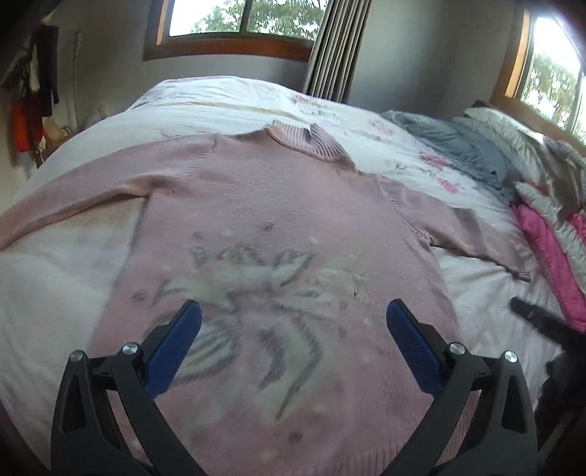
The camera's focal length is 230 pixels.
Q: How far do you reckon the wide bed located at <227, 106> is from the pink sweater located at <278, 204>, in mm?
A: 440 mm
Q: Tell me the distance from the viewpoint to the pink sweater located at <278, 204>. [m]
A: 0.295 m
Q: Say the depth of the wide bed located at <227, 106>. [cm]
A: 53.4 cm
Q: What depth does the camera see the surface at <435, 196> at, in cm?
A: 45.9 cm
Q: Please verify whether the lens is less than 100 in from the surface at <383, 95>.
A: Yes
